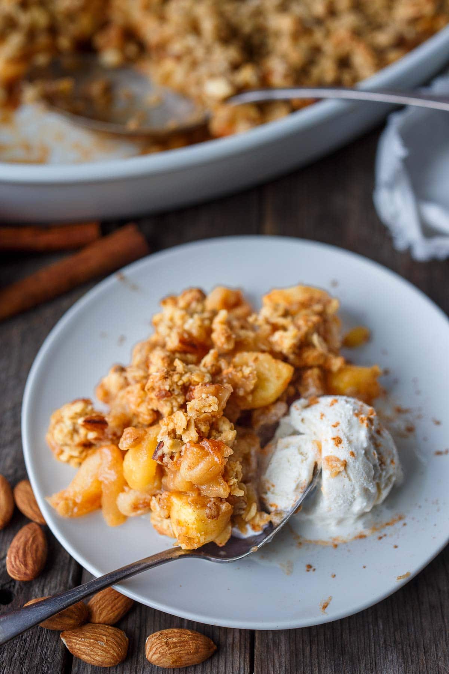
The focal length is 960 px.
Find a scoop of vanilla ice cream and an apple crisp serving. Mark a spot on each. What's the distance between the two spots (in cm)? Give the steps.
Scoop of vanilla ice cream: pixel (340, 459), depth: about 32.9 cm
Apple crisp serving: pixel (201, 410), depth: about 32.5 cm
Difference across the image: about 5.1 cm
Depth difference = 32.9 - 32.5 = 0.4 cm
Distance = sqrt(difference across the image^2 + depth difference^2) = sqrt(5.1^2 + 0.4^2) = 5.1 cm
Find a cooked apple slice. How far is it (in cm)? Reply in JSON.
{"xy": [111, 483], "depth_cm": 33.9}
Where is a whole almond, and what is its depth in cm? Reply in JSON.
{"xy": [177, 647], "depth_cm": 33.1}
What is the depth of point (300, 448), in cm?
33.8
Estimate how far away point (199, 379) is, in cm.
33.7
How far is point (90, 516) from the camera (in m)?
0.346
